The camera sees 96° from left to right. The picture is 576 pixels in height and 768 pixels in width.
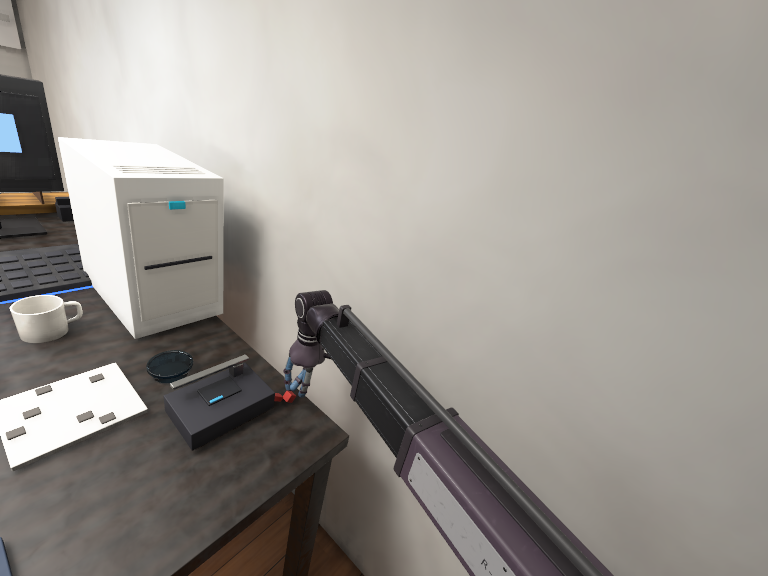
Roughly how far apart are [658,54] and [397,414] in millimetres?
618

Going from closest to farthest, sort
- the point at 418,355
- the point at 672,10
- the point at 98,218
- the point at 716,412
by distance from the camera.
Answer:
the point at 672,10 < the point at 716,412 < the point at 418,355 < the point at 98,218

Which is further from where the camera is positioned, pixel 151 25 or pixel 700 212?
pixel 151 25

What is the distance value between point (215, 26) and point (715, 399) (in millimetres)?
1495

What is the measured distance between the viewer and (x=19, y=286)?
1042 millimetres

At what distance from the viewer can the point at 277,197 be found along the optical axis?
1062mm

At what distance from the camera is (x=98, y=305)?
1094mm

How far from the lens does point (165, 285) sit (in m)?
0.983

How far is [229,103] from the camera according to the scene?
3.625 ft

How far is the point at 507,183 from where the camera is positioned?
24.84 inches

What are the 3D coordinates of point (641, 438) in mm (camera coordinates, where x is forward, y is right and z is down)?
(590, 437, 256)

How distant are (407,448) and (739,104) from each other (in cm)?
61.8

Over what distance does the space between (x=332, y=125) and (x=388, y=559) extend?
4.349 feet

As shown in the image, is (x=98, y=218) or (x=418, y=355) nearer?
(x=418, y=355)

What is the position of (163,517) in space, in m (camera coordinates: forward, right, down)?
(0.620, -0.394, 0.410)

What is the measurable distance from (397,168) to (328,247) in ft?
1.023

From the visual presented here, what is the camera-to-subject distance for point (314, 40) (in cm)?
83.3

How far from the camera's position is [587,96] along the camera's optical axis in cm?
52.9

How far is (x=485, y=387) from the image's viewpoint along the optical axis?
75.8 cm

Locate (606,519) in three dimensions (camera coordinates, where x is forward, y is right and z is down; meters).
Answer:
(0.659, 0.422, 0.439)

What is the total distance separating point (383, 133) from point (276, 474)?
30.36 inches

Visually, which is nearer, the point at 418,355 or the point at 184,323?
the point at 418,355

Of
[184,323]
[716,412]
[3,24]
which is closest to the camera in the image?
[716,412]
